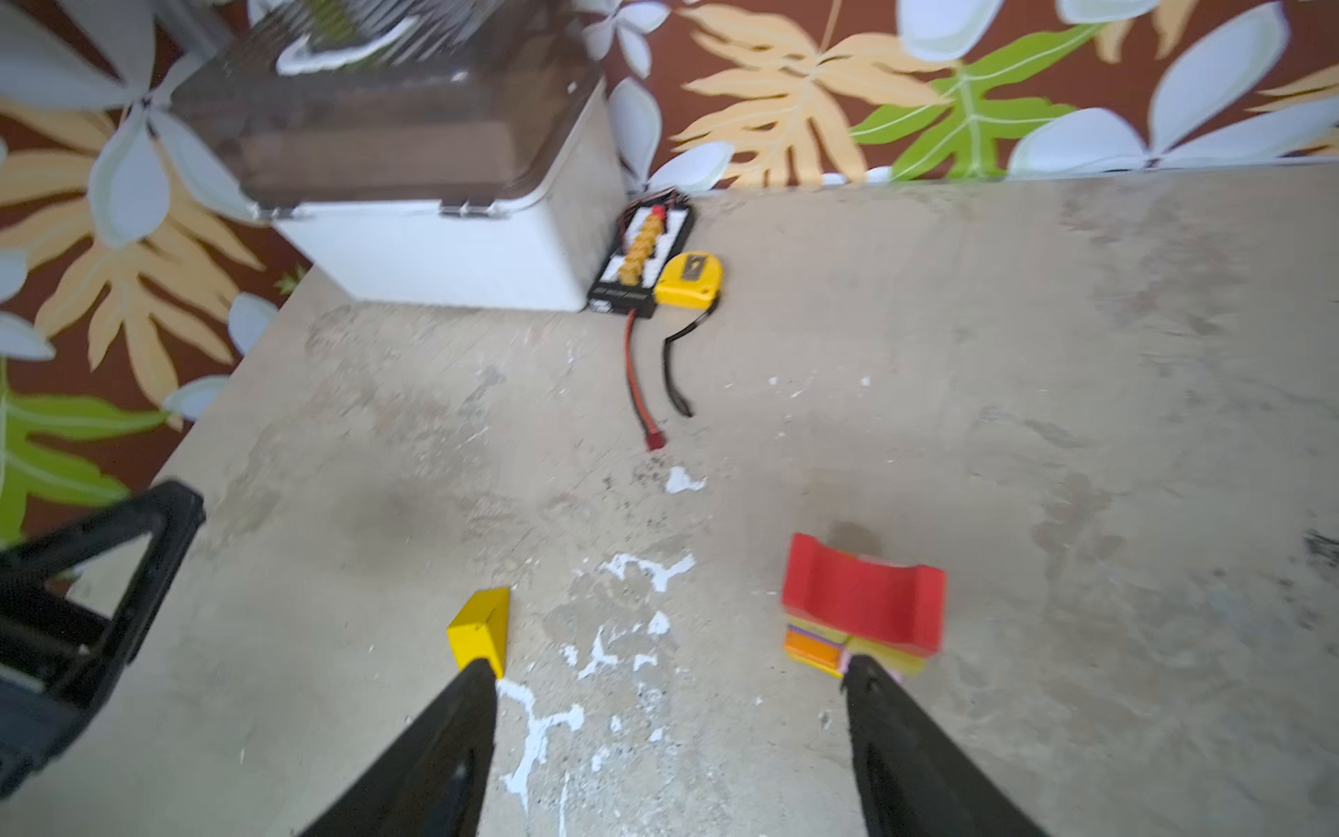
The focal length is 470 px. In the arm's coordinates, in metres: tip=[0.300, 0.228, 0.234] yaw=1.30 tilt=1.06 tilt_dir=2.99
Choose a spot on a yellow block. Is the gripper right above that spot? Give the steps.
Yellow block: pixel (476, 635)
Going straight down, the gripper lands at: (748, 726)
Offset right in the picture ≈ -0.172 m
Offset up in the picture ≈ 0.052 m
Picture right, in the arm's axes = (cos(yaw), sin(yaw)) = (cos(1.30), sin(1.30)) = (0.267, 0.964)
Picture up, in the arm's axes = (-sin(yaw), cos(yaw)) = (-0.964, 0.267)
Move = offset right × picture right + offset up × picture up = -0.172 × (0.267, 0.964) + 0.052 × (-0.964, 0.267) = (-0.096, -0.152) m
Goal = tip + move = (0.300, 0.228) + (-0.096, -0.152) = (0.204, 0.076) m
Distance to move = √((-0.096)² + (-0.152)²) = 0.180 m
Lined up (within 0.02 m)? 0.180 ≥ 0.02, so no
